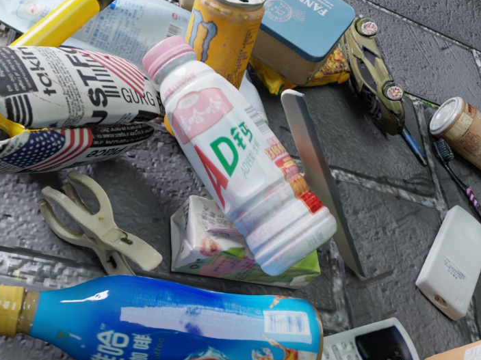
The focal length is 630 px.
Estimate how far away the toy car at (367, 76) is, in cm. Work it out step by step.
Edge pixels: (353, 21), (398, 134)
Physical size ≈ 14.4 cm
Size in the image = √((398 − 353)² + (134 − 21)²) = 122 px
Depth = focal length × physical size ÷ size in the image = 630 × 14.4 ÷ 122 = 74.4 cm
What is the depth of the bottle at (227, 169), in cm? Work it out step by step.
Edge pixels: (156, 45), (306, 256)
Physical size ≈ 20.0 cm
Size in the image = √((306 − 156)² + (256 − 45)²) = 259 px
Depth = focal length × physical size ÷ size in the image = 630 × 20.0 ÷ 259 = 48.6 cm
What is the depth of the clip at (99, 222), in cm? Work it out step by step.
Edge pixels: (68, 173), (152, 270)
Physical size ≈ 9.4 cm
Size in the image = √((152 − 68)² + (270 − 173)²) = 128 px
Depth = focal length × physical size ÷ size in the image = 630 × 9.4 ÷ 128 = 46.3 cm
